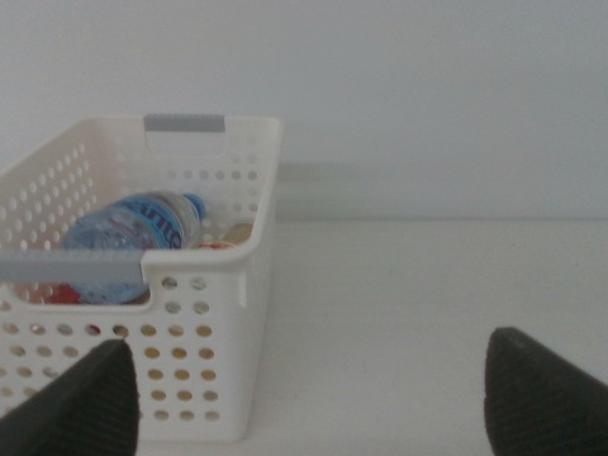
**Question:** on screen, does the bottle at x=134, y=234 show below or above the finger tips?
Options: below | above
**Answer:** above

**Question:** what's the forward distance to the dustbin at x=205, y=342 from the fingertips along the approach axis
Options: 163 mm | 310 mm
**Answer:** 163 mm

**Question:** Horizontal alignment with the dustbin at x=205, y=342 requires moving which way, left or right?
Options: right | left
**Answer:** left

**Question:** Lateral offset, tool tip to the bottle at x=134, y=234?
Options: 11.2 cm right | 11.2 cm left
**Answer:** 11.2 cm left

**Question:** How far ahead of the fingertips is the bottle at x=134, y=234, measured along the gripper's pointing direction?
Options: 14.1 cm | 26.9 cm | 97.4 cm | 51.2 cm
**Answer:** 26.9 cm

